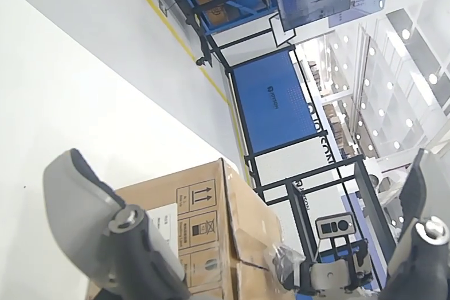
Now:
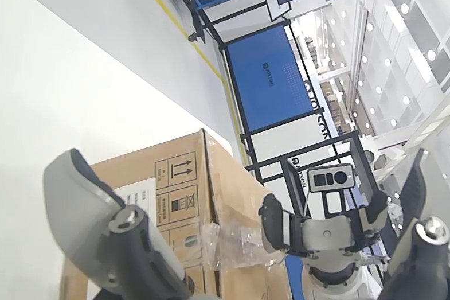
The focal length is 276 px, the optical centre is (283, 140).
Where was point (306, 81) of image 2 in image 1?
[310, 104]
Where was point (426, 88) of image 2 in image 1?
[429, 110]
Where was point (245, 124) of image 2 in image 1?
[249, 145]
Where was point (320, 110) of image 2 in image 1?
[324, 132]
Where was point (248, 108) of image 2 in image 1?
[252, 130]
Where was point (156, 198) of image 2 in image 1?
[177, 223]
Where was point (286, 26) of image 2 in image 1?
[290, 51]
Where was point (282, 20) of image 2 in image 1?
[287, 45]
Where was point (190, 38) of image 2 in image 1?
[197, 62]
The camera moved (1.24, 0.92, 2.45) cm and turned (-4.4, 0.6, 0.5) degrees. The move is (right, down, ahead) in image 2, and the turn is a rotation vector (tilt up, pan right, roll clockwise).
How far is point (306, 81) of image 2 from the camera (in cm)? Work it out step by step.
Same point in image 1: (310, 104)
Lens distortion: small
Without the rotation = (310, 104) rotated by (4.4, -0.6, -0.5) degrees = (307, 82)
Disparity in x = 307 - 306 = 1 px, too small to triangulate
Estimated depth ≈ 346.6 cm
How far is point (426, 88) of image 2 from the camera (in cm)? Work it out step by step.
Same point in image 1: (429, 110)
Lens distortion: small
Without the rotation = (429, 110) rotated by (4.4, -0.6, -0.5) degrees = (427, 87)
Disparity in x = 427 - 426 = 1 px, too small to triangulate
Estimated depth ≈ 555.8 cm
